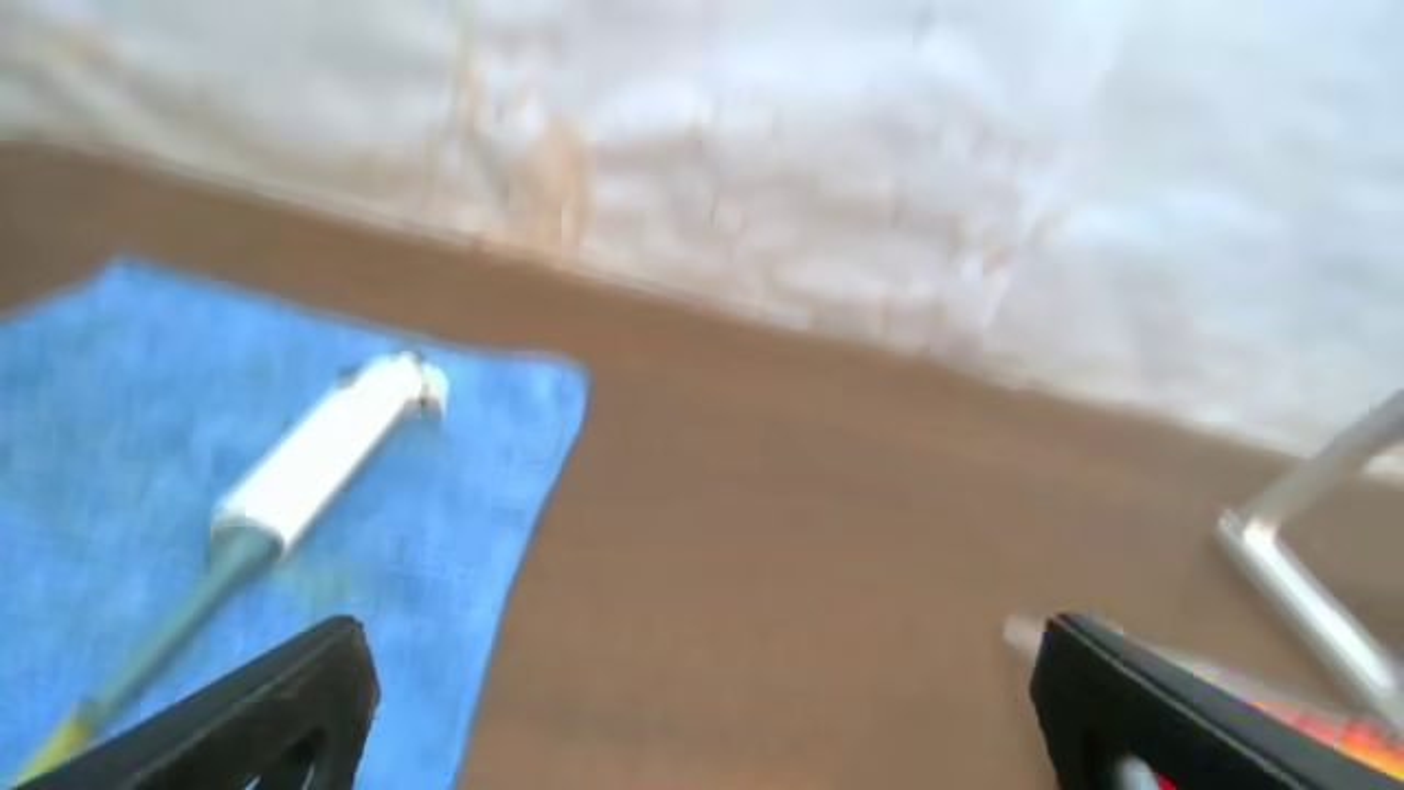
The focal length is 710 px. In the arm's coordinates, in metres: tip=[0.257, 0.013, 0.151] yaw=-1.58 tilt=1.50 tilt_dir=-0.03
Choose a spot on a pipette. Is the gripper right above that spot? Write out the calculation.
Pipette: pixel (308, 475)
Where the gripper would land: below the image
Error right in the image ~ -0.141 m
Error up in the image ~ 0.168 m
Image right, in the arm's axes = (cos(yaw), sin(yaw)) = (cos(-1.58), sin(-1.58)) = (-0.009, -1.000)
Image up, in the arm's axes = (-sin(yaw), cos(yaw)) = (1.000, -0.009)
Move = error right * image right + error up * image up = -0.141 * (-0.009, -1.000) + 0.168 * (1.000, -0.009) = (0.169, 0.139) m
Target = tip + move = (0.257, 0.013) + (0.169, 0.139) = (0.426, 0.152) m
Distance to move = sqrt(0.169**2 + 0.139**2) = 0.219 m
Lined up (within 0.02 m)? 0.219 >= 0.02, so no
